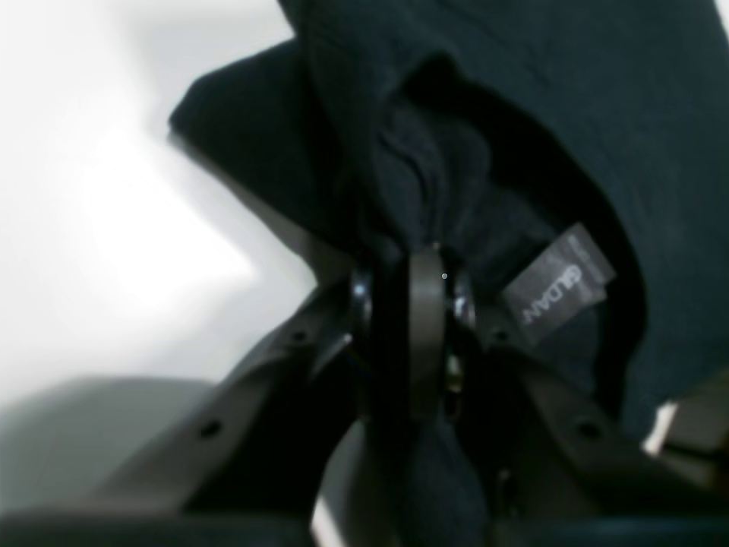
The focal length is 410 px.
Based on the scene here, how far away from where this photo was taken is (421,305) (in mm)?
89

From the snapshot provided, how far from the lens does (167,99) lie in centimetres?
10.4

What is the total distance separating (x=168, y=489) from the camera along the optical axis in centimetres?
5.1

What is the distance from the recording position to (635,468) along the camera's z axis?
0.050 meters

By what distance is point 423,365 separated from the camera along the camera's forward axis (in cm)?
9.1

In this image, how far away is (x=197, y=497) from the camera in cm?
5.0

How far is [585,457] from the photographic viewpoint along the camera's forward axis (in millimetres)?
52

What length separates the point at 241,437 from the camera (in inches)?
2.31
